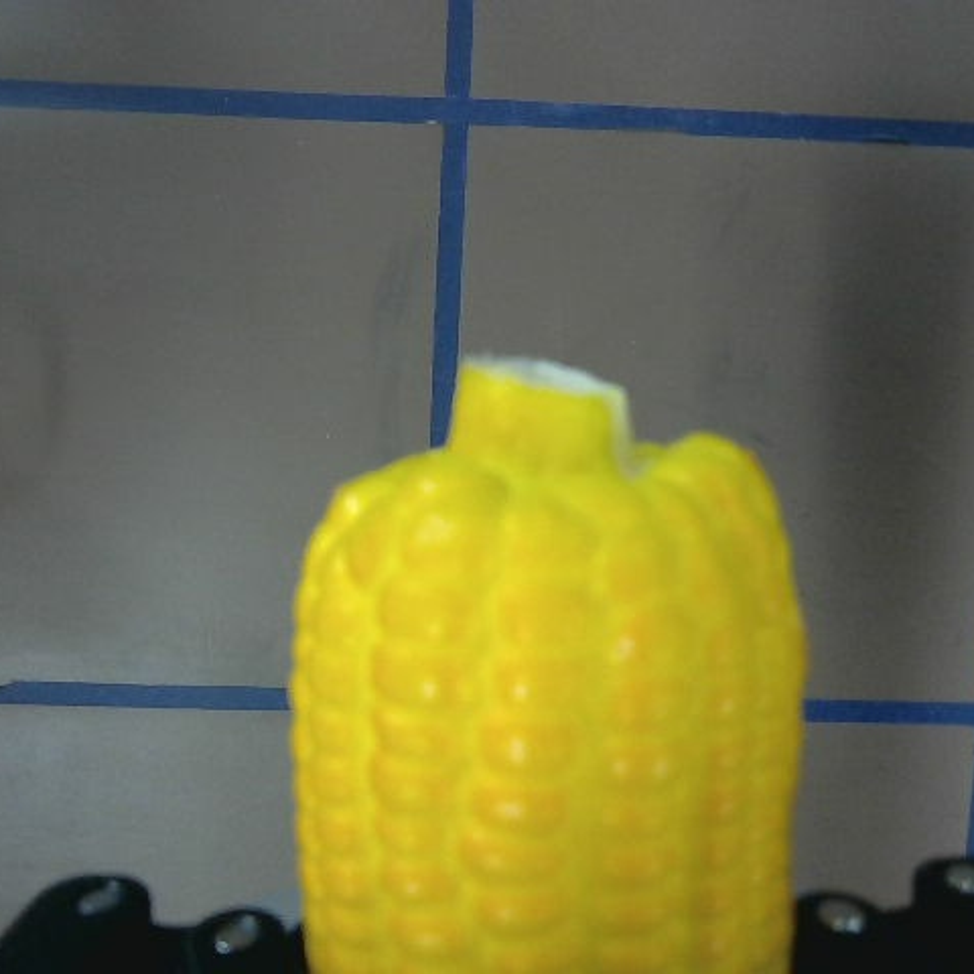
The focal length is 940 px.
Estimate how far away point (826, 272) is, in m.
0.375
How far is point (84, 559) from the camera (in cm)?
37.9
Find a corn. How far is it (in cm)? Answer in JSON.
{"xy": [546, 680], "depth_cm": 10.1}
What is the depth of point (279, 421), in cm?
37.5
